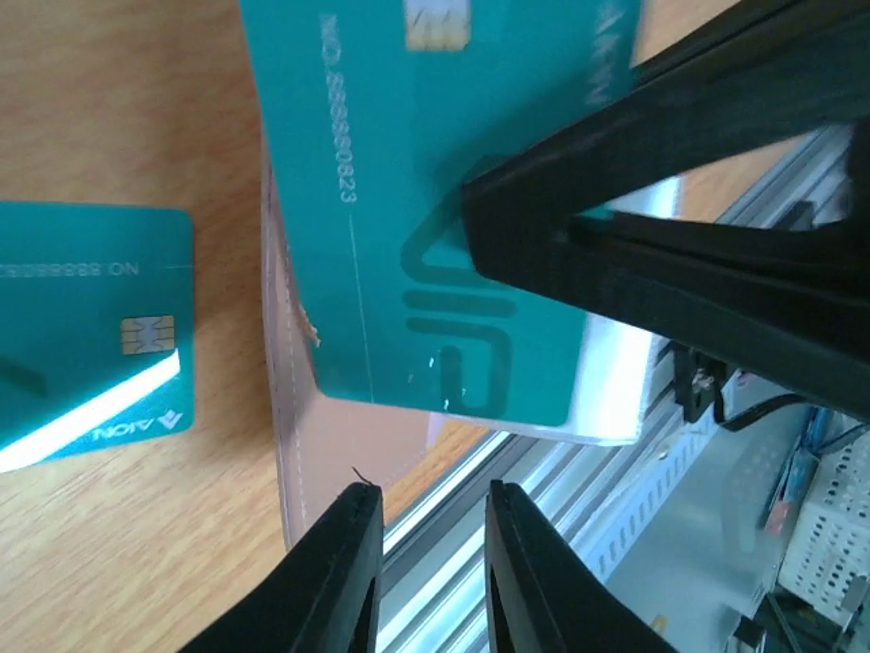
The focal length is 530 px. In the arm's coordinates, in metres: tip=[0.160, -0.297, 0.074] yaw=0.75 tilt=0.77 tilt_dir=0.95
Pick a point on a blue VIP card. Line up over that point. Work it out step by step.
Blue VIP card: at (95, 278)
Spot straight below the gripper: (269, 396)
Offset right in the picture ~ -0.035 m
Offset up in the picture ~ 0.036 m
Picture right, in the arm's axes = (cos(yaw), sin(yaw)) = (cos(0.75), sin(0.75)) = (0.732, 0.682)
Picture up, in the arm's axes = (-sin(yaw), cos(yaw)) = (-0.682, 0.732)
Move = offset right * picture right + offset up * picture up = -0.035 * (0.732, 0.682) + 0.036 * (-0.682, 0.732) = (-0.050, 0.002) m
Target = tip + move = (0.160, -0.297) + (-0.050, 0.002) = (0.110, -0.295) m
Length of the move = sqrt((-0.050)**2 + 0.002**2) = 0.050 m
Lined up before the move (within 0.02 m)? 0.050 >= 0.02, so no
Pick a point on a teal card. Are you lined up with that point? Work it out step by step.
Teal card: at (390, 98)
Spot straight below the gripper: (269, 396)
Offset right in the picture ~ -0.005 m, after correcting for the viewing angle (in raw pixels, the point is right of the landing spot)
Offset up in the picture ~ 0.068 m
Picture right, in the arm's axes = (cos(yaw), sin(yaw)) = (cos(0.75), sin(0.75)) = (0.732, 0.682)
Picture up, in the arm's axes = (-sin(yaw), cos(yaw)) = (-0.682, 0.732)
Move = offset right * picture right + offset up * picture up = -0.005 * (0.732, 0.682) + 0.068 * (-0.682, 0.732) = (-0.050, 0.046) m
Target = tip + move = (0.160, -0.297) + (-0.050, 0.046) = (0.110, -0.251) m
Length of the move = sqrt((-0.050)**2 + 0.046**2) = 0.068 m
Lined up (within 0.02 m)? 0.068 >= 0.02, so no
